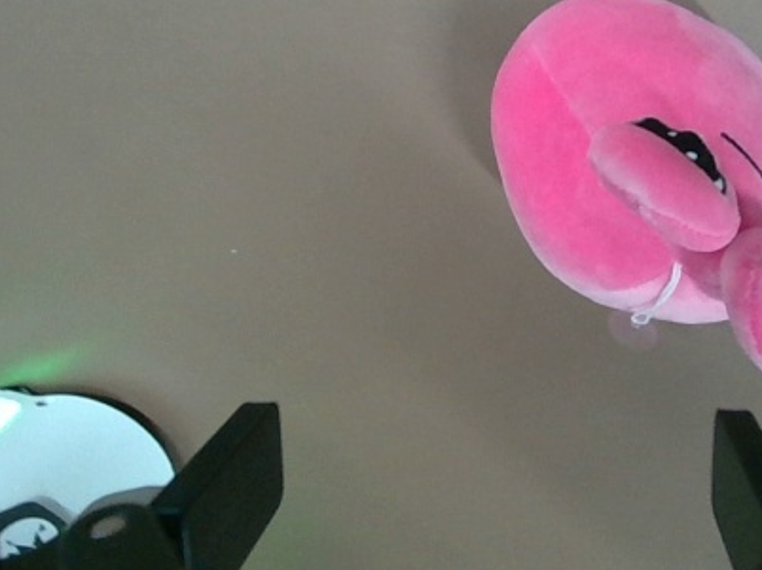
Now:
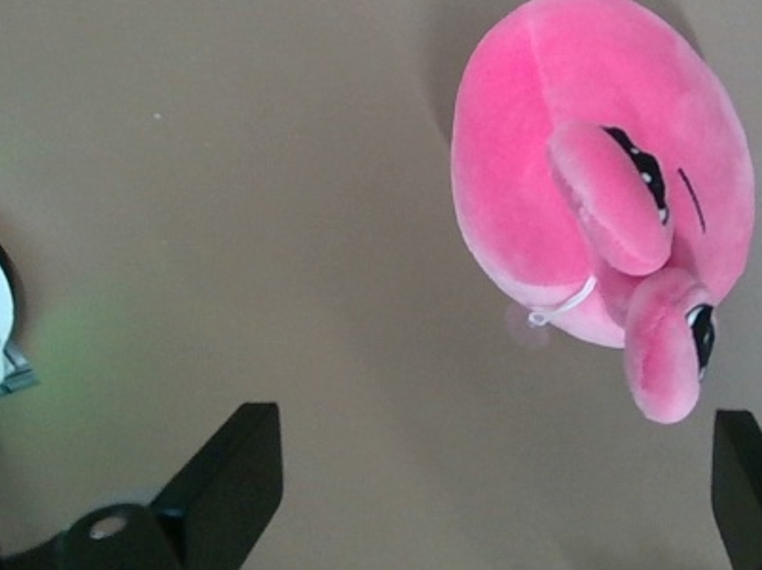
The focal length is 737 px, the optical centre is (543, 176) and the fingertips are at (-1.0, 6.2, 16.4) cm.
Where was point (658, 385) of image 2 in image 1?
out of view
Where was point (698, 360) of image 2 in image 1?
out of view
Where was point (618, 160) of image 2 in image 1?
[659, 148]
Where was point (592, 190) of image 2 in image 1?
[644, 186]
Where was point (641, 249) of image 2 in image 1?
[710, 224]
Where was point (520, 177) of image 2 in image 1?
[576, 194]
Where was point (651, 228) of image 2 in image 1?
[712, 202]
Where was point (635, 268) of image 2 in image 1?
[710, 244]
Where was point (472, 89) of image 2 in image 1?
[504, 128]
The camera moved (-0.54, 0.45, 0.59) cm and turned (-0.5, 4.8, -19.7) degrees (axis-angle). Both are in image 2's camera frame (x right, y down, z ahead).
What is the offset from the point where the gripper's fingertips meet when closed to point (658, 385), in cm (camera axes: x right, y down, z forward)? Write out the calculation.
Same point in image 1: out of view, so can't triangulate
Depth by eye ≈ 28.4 cm
Right of the camera = (x - centre x) * depth / focal length = (658 - 543) * 28.4 / 737 = 4.4 cm
Down from the camera = (y - centre y) * depth / focal length = (385 - 176) * 28.4 / 737 = 8.1 cm
From the fingertips = (right, down, depth) - fingertips = (4.4, 8.1, 28.4) - (-1.0, 6.2, 16.4) = (5.4, 1.9, 12.0) cm
If I closed now, would that point be between the fingertips? no
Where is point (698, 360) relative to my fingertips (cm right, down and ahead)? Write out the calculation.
Same point in image 1: out of view, so can't triangulate
Depth by eye ≈ 30.4 cm
Right of the camera = (x - centre x) * depth / focal length = (698 - 543) * 30.4 / 737 = 6.4 cm
Down from the camera = (y - centre y) * depth / focal length = (360 - 176) * 30.4 / 737 = 7.6 cm
From the fingertips = (right, down, depth) - fingertips = (6.4, 7.6, 30.4) - (-1.0, 6.2, 16.4) = (7.4, 1.4, 14.0) cm
If I closed now, would that point be between the fingertips? no
